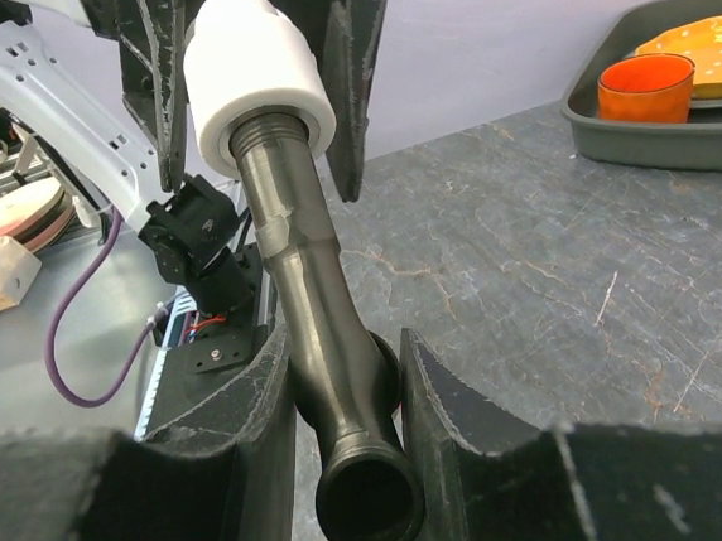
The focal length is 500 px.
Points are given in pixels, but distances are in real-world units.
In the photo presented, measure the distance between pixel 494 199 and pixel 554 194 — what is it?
66 mm

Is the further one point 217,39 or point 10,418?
point 10,418

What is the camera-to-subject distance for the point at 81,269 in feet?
2.44

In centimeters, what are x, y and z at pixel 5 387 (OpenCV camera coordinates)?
(-42.3, 14.0, 58.0)

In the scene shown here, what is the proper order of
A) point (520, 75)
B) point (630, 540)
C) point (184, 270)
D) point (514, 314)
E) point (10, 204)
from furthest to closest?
point (10, 204) > point (520, 75) > point (184, 270) > point (514, 314) > point (630, 540)

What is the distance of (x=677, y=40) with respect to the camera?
64.8cm

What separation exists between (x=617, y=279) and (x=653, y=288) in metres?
0.03

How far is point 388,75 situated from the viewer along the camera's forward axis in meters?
0.73

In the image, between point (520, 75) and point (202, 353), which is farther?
point (520, 75)

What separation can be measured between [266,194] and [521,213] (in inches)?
18.23

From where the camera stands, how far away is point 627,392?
35.5 cm

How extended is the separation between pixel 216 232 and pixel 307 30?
310 mm

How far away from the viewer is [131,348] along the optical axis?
1.857 feet

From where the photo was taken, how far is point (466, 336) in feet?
1.43

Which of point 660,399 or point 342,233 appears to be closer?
point 660,399

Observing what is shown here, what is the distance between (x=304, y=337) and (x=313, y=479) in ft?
0.99

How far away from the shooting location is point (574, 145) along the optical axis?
1.915 ft

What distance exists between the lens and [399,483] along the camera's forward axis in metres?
0.09

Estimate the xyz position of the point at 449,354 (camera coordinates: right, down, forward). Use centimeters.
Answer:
(7.7, 7.3, 42.6)

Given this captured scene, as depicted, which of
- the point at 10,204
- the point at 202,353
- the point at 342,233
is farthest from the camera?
the point at 10,204

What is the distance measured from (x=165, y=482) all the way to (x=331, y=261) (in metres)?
0.08

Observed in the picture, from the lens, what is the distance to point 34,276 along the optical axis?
2.480 feet

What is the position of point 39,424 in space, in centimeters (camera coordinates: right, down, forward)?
(-34.0, 16.3, 51.6)
